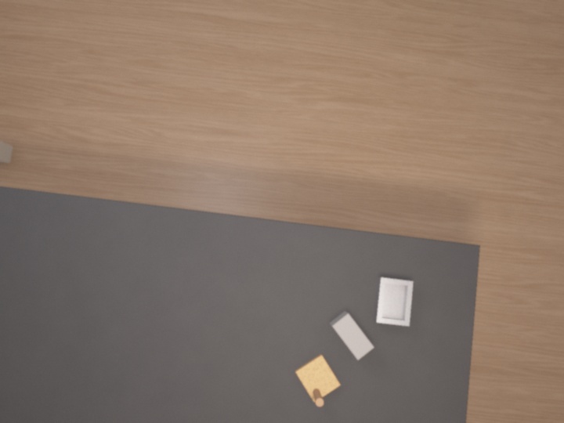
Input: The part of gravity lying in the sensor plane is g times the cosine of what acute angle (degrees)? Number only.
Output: 84
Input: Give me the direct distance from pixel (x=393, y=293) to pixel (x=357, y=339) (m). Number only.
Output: 0.112
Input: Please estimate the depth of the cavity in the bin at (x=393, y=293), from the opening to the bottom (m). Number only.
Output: 0.020
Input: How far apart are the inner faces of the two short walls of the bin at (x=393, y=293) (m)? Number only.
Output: 0.062
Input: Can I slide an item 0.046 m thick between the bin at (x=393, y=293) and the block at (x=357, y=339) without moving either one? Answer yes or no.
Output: No
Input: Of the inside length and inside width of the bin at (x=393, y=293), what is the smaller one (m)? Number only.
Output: 0.041
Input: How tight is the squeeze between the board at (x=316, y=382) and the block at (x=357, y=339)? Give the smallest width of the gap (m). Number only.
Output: 0.045
